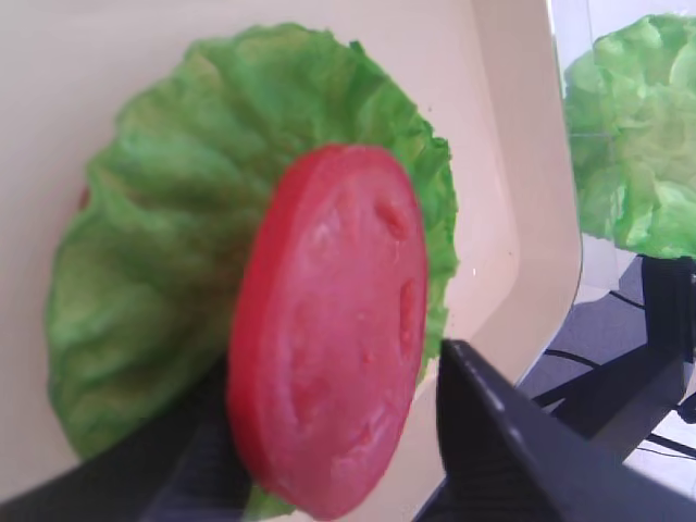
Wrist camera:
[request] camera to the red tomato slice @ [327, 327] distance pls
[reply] 92 millimetres.
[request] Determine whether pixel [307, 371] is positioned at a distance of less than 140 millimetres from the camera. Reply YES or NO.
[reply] YES
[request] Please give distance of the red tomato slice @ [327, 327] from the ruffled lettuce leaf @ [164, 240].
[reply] It's about 39 millimetres.
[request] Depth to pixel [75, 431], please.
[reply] Depth: 100 millimetres.
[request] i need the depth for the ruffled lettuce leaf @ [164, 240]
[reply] Roughly 106 millimetres.
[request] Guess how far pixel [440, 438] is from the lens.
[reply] Around 117 millimetres.
